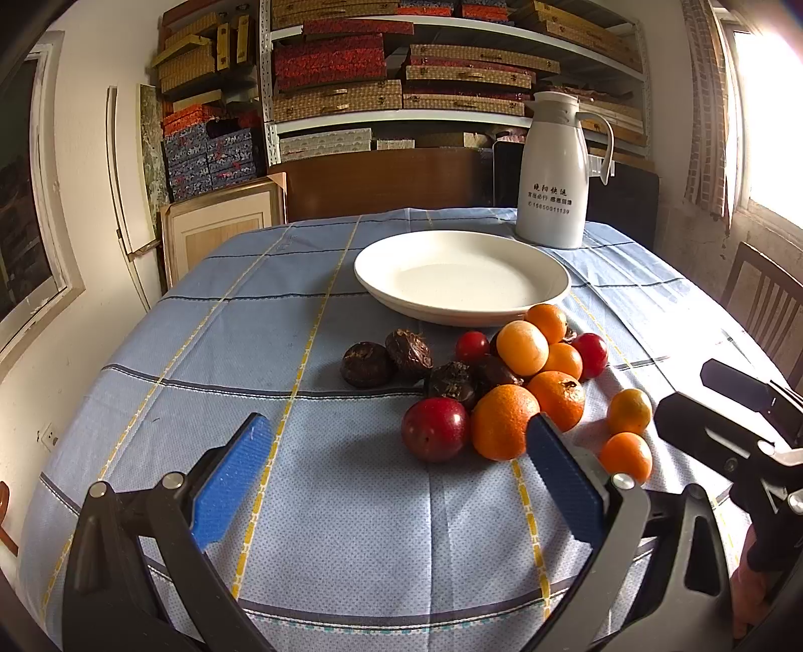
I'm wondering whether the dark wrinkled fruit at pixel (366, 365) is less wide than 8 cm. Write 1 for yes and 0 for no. 1
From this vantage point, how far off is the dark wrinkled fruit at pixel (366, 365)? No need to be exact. 24 cm.
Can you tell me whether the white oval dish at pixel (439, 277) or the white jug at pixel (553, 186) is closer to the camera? The white oval dish.
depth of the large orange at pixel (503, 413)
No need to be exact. 16 cm.
